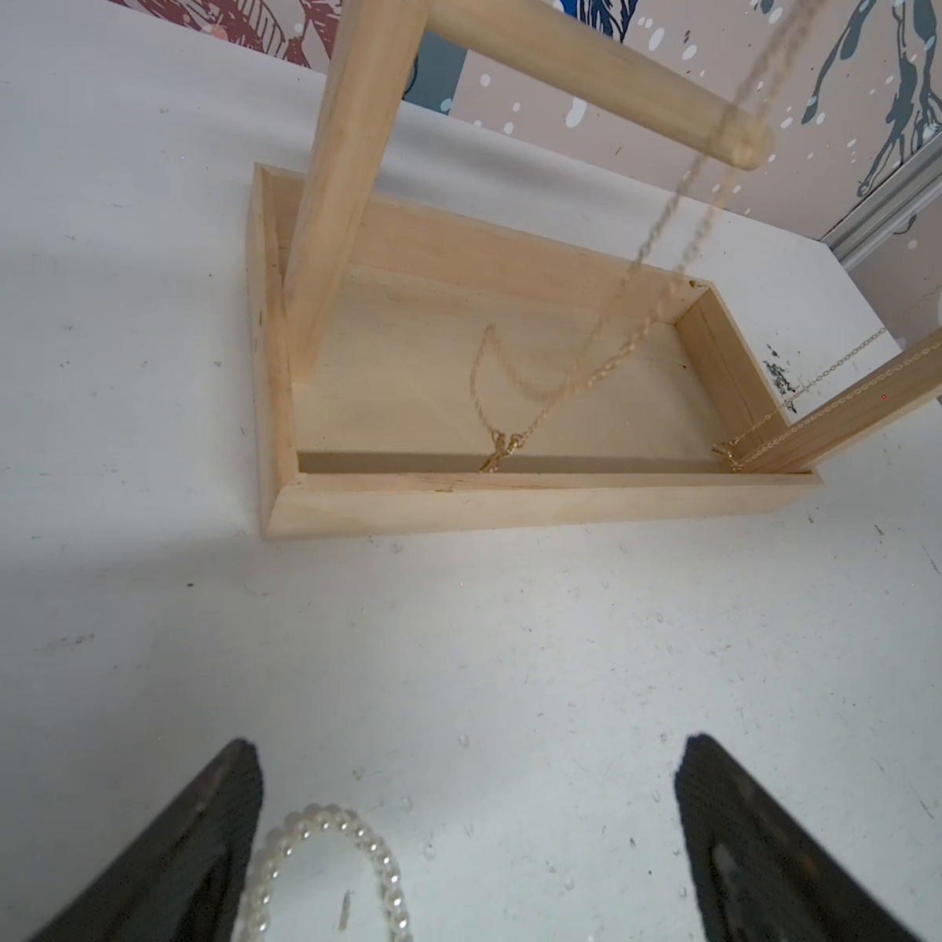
Where's the jewelry display stand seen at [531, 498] relative to the claw, left or right?
right
In the wrist camera image, does the gripper need to move up or down to point straight at the dowel bar?
up
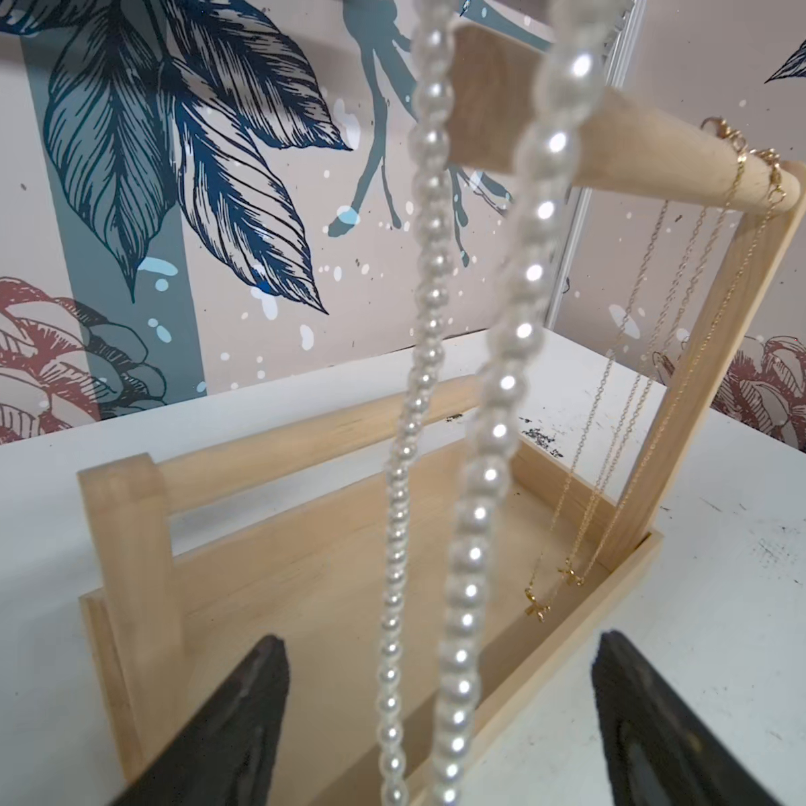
Where's the stand seen at [711, 348] relative to the claw, left or right?
right
In the wrist camera image, does the gripper need to move up or down to point straight at the bar seen at [657, 150]?
up
